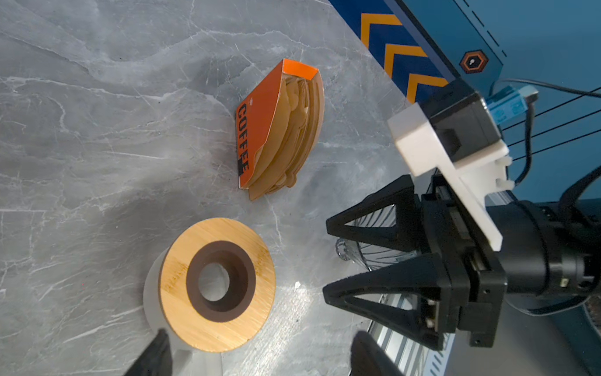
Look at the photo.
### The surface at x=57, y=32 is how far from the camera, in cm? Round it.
Maybe 30 centimetres.

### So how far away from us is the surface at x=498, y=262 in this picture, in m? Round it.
0.18 metres or so.

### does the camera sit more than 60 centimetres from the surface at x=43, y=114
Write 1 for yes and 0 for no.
0

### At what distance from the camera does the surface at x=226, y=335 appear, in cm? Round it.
It's roughly 23 centimetres from the lens.

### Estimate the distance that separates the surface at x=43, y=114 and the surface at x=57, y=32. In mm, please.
Straight line: 101 millimetres.

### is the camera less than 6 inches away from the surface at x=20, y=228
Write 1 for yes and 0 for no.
0

